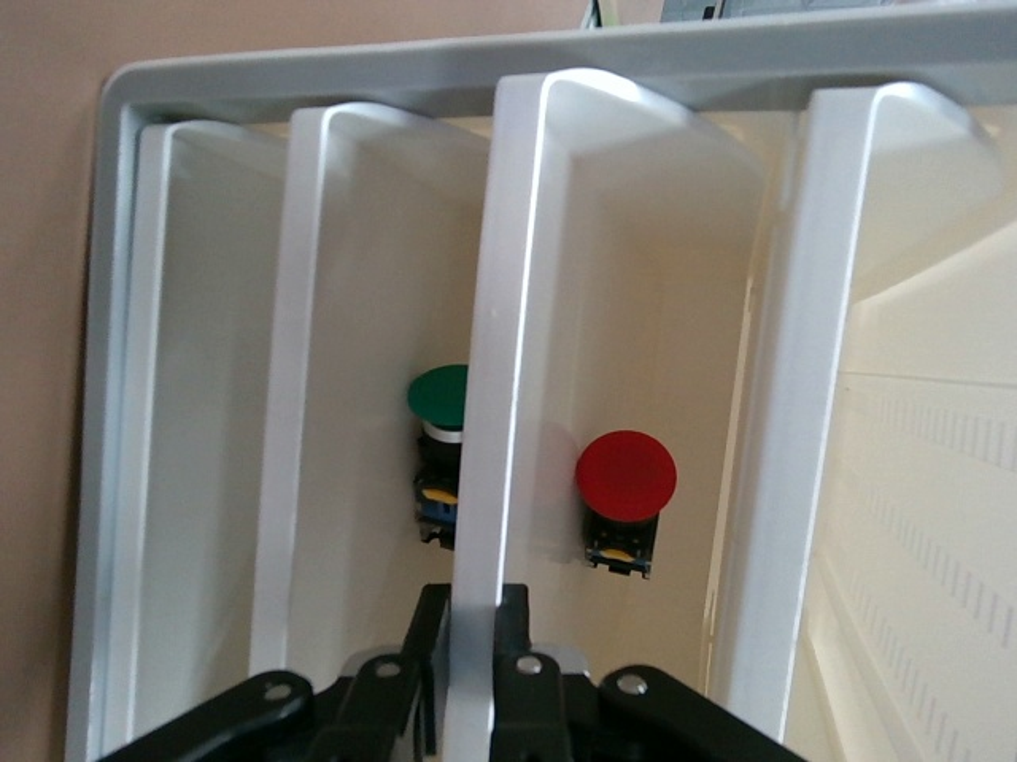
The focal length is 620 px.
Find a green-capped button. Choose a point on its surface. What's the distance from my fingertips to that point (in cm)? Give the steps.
Where the fingertips would meet: at (474, 620), depth: about 16.4 cm
Green-capped button: at (437, 399), depth: about 23.8 cm
Ahead = object depth - fingertip depth = 23.8 - 16.4 = 7.4 cm
Right of the fingertips: about -1.9 cm
Down from the fingertips: about -5.8 cm
Straight-line distance = sqrt(ahead^2 + right^2 + down^2) = sqrt(7.4^2 + (-1.9)^2 + (-5.8)^2) = 9.6 cm
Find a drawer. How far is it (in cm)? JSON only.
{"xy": [522, 318], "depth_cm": 14.4}
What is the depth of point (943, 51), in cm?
11.8
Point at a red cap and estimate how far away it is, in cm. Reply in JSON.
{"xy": [623, 475], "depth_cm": 25.2}
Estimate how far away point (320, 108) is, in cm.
17.0
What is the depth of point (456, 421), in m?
0.236
